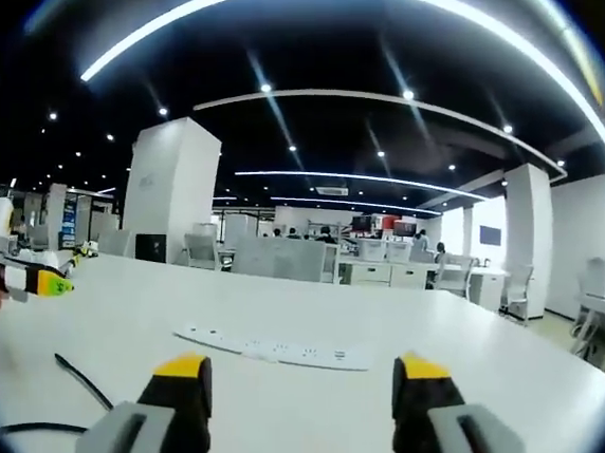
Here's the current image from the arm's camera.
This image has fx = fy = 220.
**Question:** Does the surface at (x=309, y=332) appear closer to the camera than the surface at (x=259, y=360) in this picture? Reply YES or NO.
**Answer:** NO

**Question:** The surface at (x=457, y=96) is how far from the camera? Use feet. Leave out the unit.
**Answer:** 6.6

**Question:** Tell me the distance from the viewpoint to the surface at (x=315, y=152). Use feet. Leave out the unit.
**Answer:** 14.6

